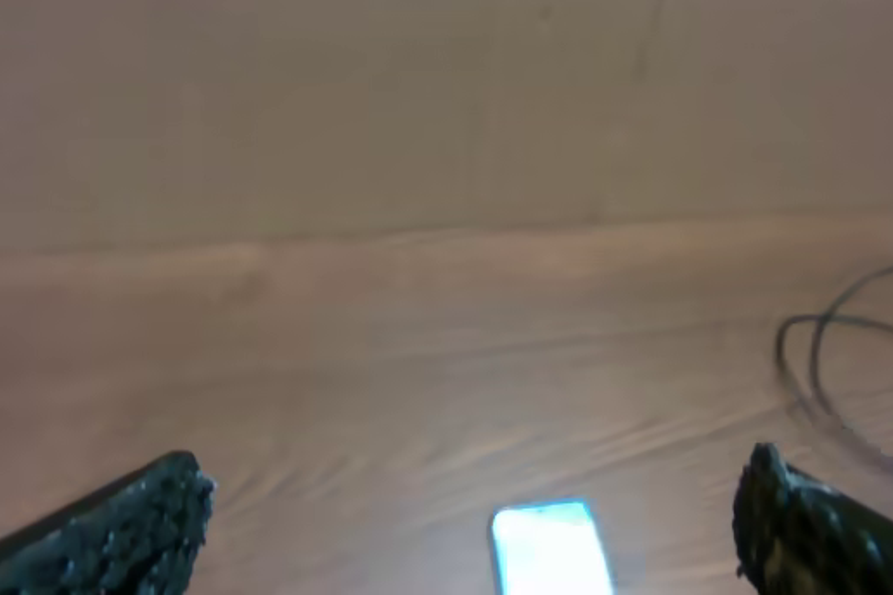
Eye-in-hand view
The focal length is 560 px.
How far are you from the phone located at (551, 559)? Measure from the fingertips. Tell me briefly.

The separation between the fingertips and the phone located at (551, 559) measures 346 millimeters.

